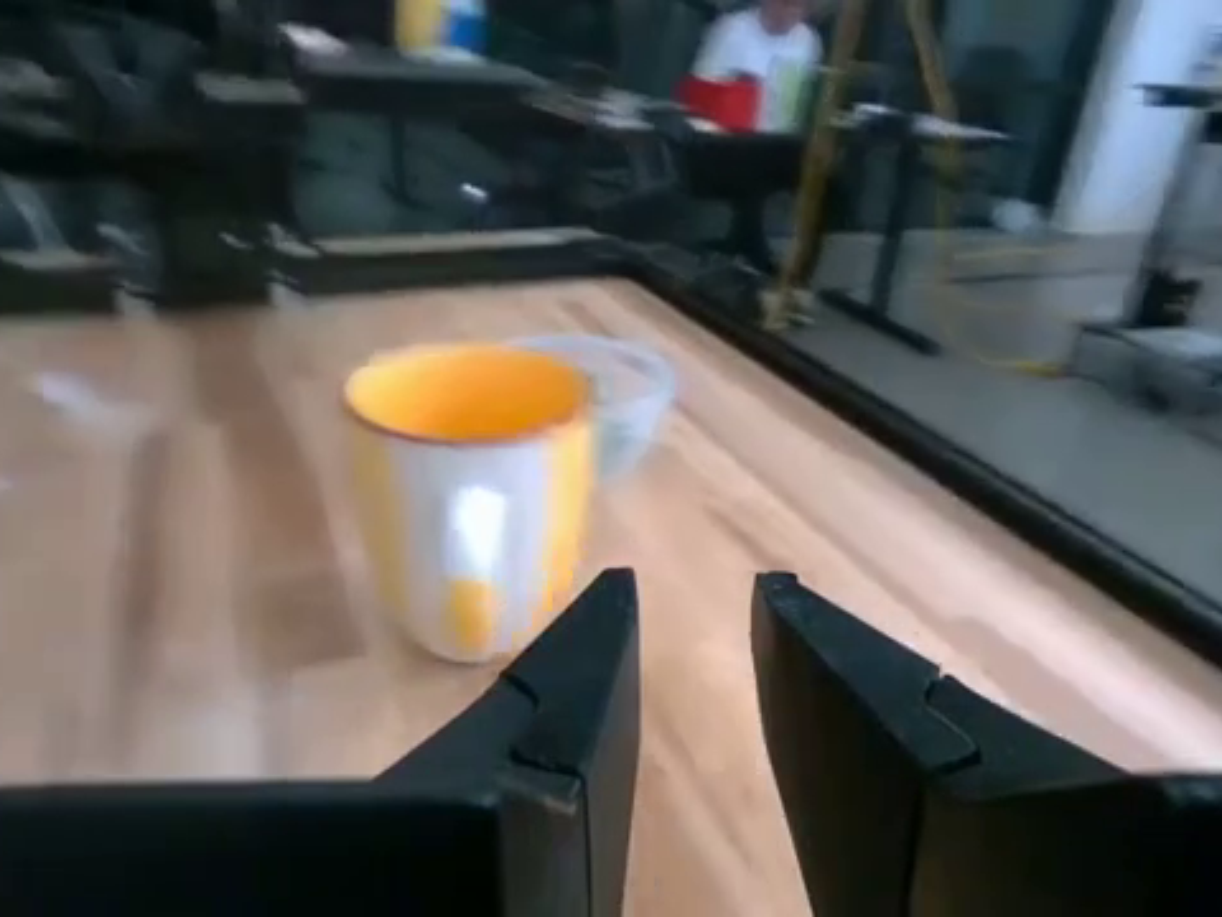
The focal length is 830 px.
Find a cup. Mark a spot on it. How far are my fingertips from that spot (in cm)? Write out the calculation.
Where the fingertips would meet: at (709, 602), depth ≈ 10.9 cm
Cup: at (469, 411), depth ≈ 32.2 cm
Forward = object depth − fingertip depth = 32.2 − 10.9 = 21.3 cm
Right of the fingertips ≈ -7.3 cm
Down from the fingertips ≈ -3.8 cm
Distance = √(forward² + right² + down²) = √(21.3² + (-7.3)² + (-3.8)²) = 22.8 cm
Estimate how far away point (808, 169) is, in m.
2.88
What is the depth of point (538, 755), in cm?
6.1
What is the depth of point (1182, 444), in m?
2.67
